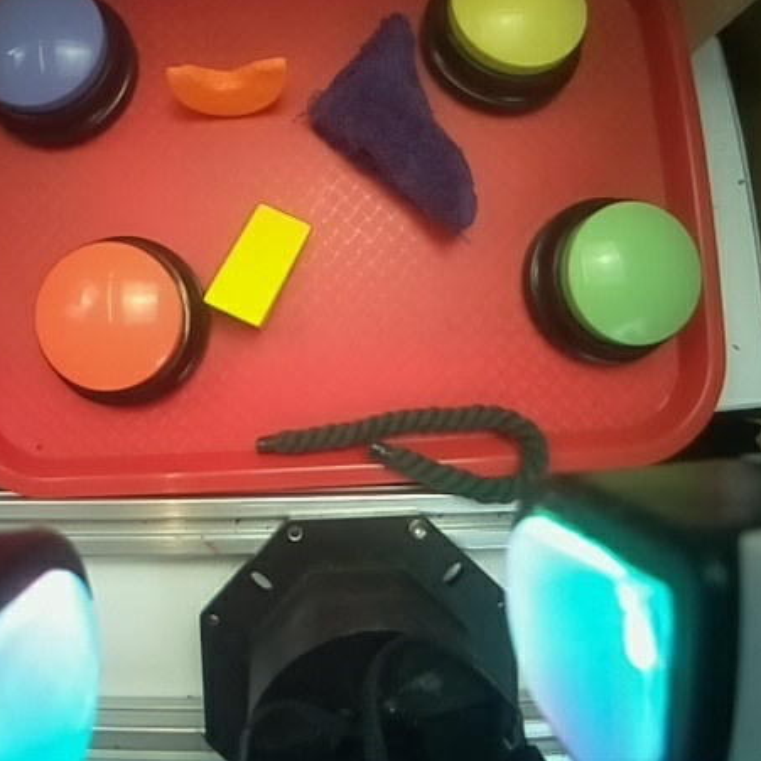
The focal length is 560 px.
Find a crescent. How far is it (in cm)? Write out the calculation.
Location: (228, 85)
Edge pixels: (172, 93), (283, 85)
Apparent size = √((283 - 172)² + (93 - 85)²) = 111 px
Physical size ≈ 5.7 cm
Depth = focal length · physical size / apparent size = 560 · 5.7 / 111 = 28.8 cm
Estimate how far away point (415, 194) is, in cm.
28.0
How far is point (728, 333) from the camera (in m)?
0.308
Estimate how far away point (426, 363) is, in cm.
29.1
